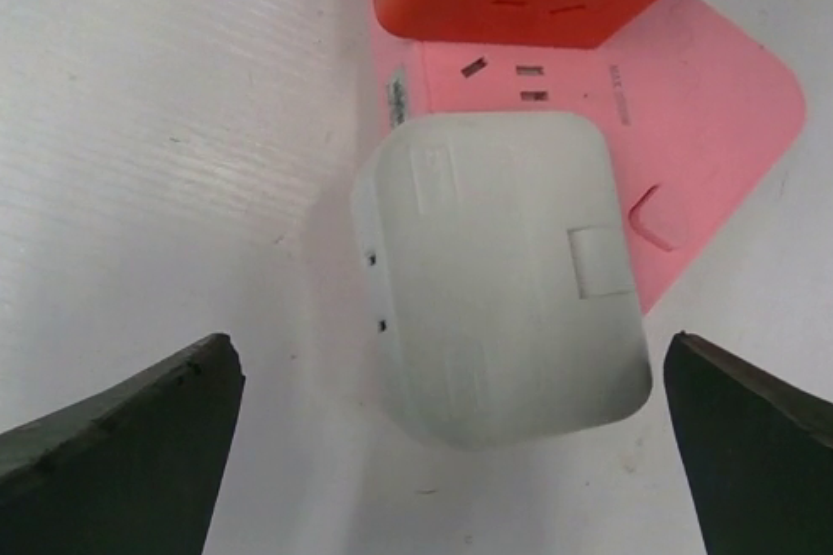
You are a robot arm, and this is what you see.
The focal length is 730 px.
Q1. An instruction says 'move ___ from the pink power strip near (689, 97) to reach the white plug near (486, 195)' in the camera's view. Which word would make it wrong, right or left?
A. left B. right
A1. B

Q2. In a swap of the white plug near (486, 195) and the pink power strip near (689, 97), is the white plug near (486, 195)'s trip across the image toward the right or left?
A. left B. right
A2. B

